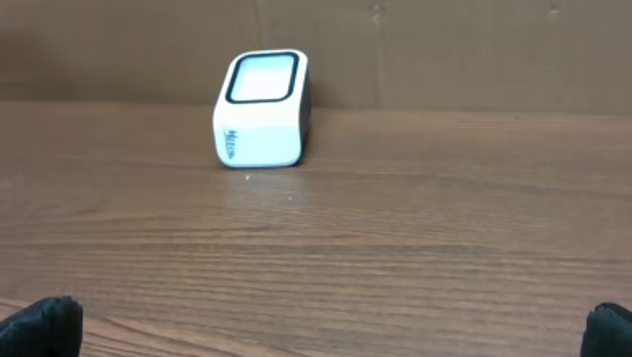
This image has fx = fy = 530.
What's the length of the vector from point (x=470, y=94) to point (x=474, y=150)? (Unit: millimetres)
106 millimetres.
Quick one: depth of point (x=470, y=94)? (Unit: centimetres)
60.4 centimetres.
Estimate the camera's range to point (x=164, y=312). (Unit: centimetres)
37.9 centimetres.
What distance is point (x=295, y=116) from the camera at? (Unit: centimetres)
51.7 centimetres.
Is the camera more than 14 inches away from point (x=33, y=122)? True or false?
True.
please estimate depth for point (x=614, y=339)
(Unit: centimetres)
8.5 centimetres.
